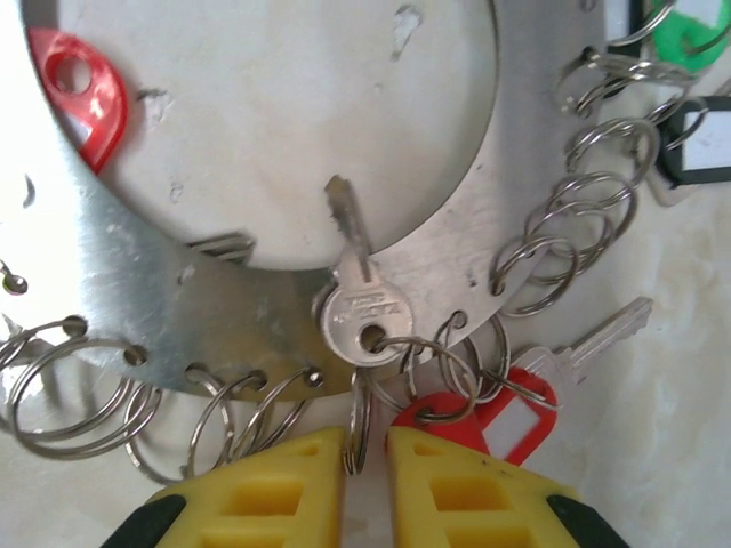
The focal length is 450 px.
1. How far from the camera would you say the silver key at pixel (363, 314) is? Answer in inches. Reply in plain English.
I'd say 3.6 in.
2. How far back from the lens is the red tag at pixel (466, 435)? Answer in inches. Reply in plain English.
Close to 4.0 in.
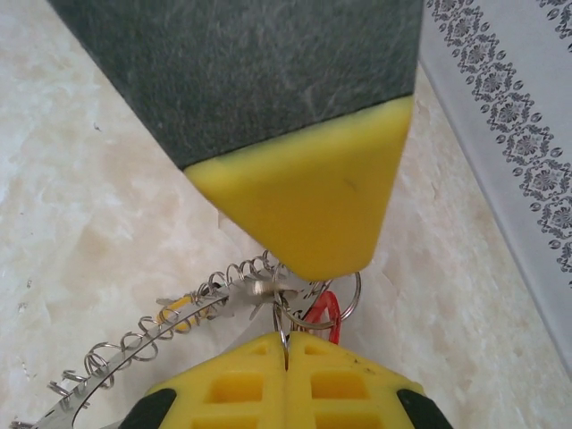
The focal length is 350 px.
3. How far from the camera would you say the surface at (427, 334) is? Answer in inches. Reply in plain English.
I'd say 14.8 in.
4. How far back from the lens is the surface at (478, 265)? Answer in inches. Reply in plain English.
Close to 18.4 in.
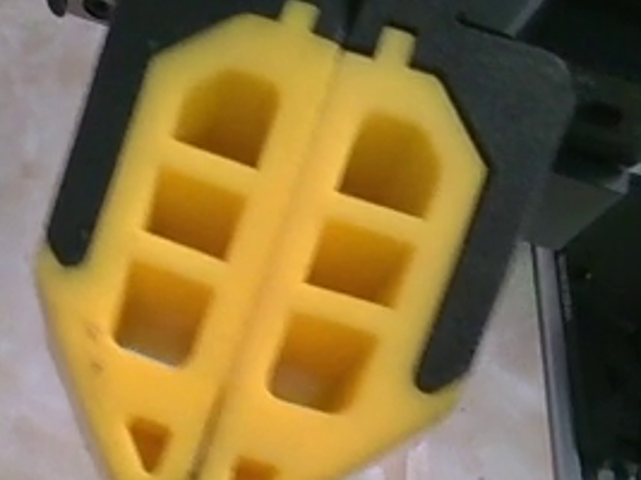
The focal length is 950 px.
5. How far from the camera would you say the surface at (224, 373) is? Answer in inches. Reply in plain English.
I'd say 4.1 in.
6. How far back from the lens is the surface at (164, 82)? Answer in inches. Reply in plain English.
Close to 4.2 in.
